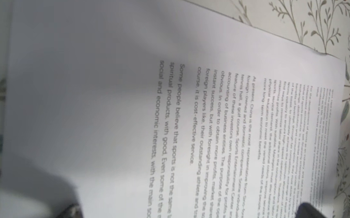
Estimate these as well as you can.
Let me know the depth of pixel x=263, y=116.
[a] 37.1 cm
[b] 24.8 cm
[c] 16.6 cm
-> c
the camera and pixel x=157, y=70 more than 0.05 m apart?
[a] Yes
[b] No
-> a
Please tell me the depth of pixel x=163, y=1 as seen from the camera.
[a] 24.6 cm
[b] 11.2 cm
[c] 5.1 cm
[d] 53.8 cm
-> b
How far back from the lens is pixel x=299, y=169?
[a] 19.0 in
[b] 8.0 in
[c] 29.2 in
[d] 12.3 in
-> b
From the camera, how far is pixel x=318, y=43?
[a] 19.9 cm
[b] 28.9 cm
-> a
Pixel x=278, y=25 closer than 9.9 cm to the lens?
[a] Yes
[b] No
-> b
